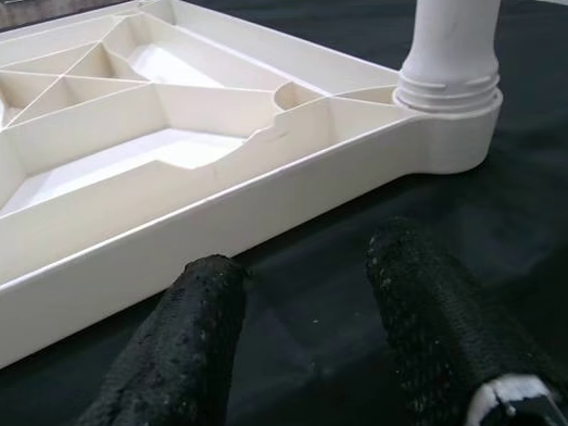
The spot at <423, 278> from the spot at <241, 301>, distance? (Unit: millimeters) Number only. 37
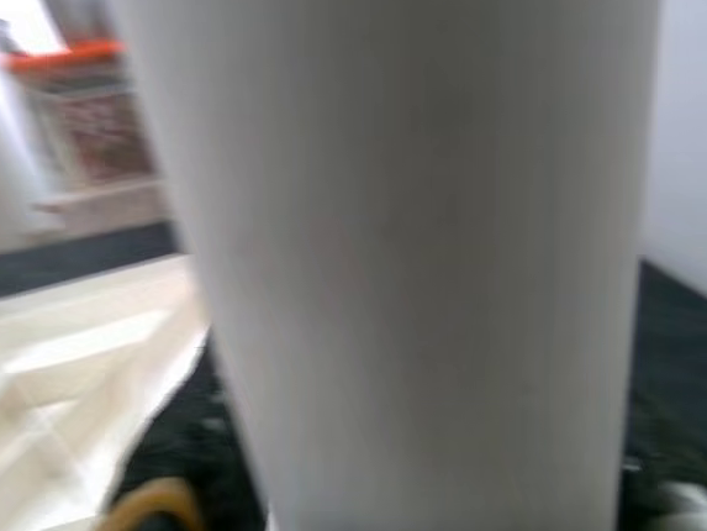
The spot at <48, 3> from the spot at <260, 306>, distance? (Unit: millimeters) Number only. 1116
